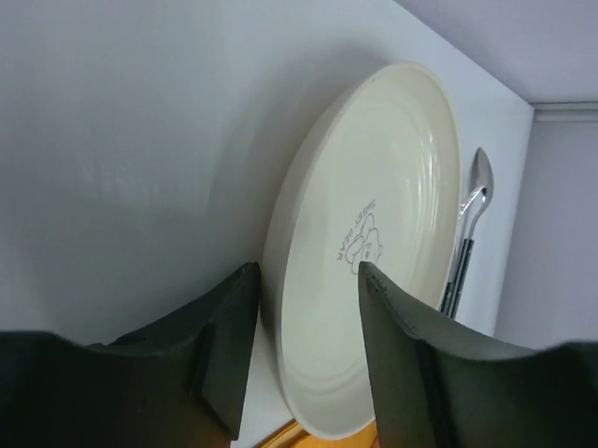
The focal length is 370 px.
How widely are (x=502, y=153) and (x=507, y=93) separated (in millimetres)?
69

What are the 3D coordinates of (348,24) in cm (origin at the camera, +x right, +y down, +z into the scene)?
(2.0, -8.8, 15.9)

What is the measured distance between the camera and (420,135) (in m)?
0.214

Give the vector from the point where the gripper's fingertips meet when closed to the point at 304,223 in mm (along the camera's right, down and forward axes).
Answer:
(-1, -20, 7)

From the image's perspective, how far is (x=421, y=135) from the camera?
21.4 cm

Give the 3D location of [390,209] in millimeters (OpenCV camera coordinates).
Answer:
(51, -9, 216)

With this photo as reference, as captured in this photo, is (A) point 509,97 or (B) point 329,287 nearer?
(B) point 329,287

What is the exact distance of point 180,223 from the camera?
114mm

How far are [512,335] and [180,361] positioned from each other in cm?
79.3

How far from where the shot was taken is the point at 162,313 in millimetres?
115

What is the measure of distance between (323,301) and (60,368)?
5.83 inches

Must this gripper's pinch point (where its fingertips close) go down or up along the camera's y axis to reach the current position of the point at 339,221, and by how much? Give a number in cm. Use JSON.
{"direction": "up", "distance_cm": 2.1}

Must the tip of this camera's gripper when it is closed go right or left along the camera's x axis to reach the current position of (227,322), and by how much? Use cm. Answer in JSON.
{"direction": "left", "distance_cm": 2.1}

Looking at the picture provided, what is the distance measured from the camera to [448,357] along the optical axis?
0.054 meters

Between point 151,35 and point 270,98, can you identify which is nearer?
point 151,35

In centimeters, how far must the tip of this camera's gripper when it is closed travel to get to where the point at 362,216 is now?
5.8

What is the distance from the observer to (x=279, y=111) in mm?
137

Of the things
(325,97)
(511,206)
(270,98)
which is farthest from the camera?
(511,206)

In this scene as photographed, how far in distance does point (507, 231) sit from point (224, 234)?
62.4cm

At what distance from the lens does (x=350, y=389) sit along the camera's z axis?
21.0 cm

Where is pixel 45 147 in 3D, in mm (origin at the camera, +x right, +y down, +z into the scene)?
(-59, -18, 83)

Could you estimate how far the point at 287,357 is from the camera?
0.538 feet

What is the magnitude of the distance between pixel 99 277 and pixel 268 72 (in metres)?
0.087

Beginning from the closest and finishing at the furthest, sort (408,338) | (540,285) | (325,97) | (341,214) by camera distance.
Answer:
(408,338) → (325,97) → (341,214) → (540,285)

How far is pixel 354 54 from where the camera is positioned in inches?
6.52

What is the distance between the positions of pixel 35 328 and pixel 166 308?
0.035 metres

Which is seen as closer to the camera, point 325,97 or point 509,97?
point 325,97
